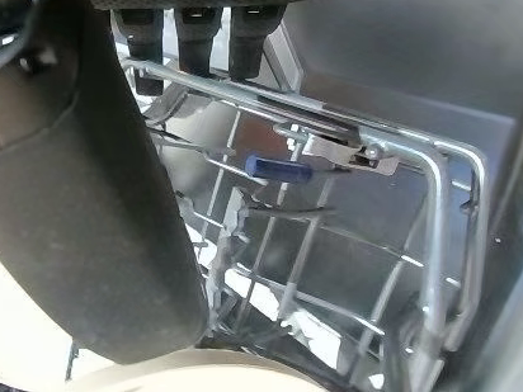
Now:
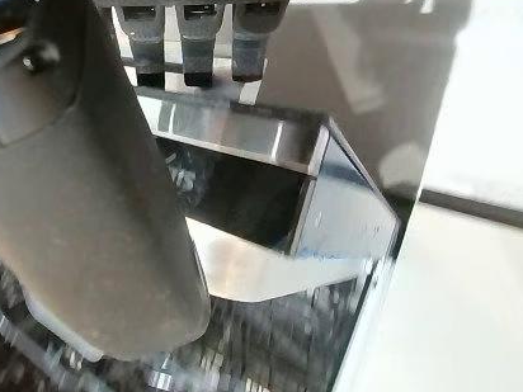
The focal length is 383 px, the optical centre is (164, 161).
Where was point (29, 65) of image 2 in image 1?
on the gripper
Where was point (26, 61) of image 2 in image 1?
on the gripper
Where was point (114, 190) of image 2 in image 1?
on the gripper
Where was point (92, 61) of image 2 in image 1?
on the gripper
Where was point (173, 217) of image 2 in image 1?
on the gripper
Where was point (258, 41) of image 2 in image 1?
on the gripper
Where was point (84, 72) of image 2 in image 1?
on the gripper
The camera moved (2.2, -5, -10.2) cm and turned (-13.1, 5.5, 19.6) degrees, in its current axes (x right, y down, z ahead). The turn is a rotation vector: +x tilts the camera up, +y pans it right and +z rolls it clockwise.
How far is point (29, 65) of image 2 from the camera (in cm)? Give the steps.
In image 1: it moves with the camera, so can't triangulate
Depth by eye ≈ 4.8 cm
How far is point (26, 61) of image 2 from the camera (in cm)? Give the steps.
In image 1: it moves with the camera, so can't triangulate
Depth by eye ≈ 4.8 cm
